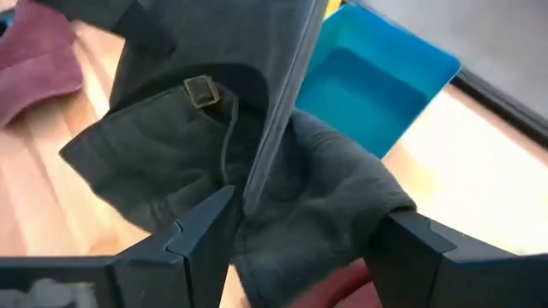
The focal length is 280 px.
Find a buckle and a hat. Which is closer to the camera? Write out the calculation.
Buckle: pixel (202, 91), depth ≈ 18.2 cm
Hat: pixel (40, 73), depth ≈ 39.2 cm
Compare the depths: 18.2 < 39.2
Answer: buckle
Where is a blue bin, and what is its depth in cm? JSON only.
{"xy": [379, 72], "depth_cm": 43.4}
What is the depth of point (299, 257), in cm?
9.5
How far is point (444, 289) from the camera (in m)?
0.059
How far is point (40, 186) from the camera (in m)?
0.352
